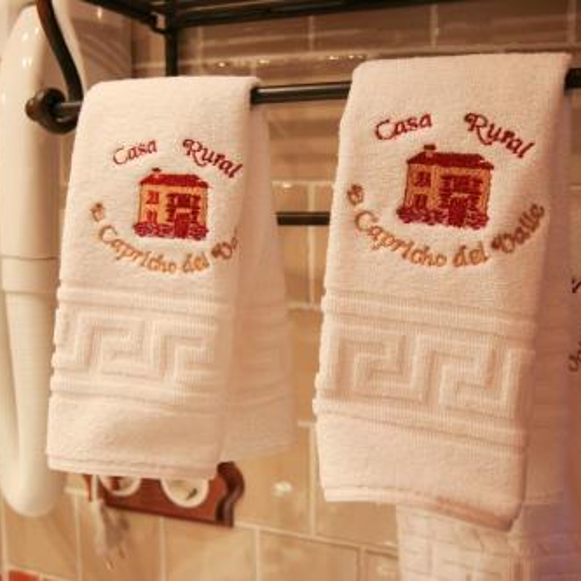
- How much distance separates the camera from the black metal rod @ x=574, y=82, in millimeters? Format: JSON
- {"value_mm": 638}
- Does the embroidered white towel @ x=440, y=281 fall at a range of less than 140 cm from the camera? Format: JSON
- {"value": true}
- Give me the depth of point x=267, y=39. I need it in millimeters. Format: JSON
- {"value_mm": 903}
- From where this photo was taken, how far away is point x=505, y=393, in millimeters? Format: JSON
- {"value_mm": 622}
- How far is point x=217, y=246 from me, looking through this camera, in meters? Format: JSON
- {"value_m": 0.693}
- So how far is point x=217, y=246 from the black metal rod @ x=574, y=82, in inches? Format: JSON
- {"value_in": 9.7}
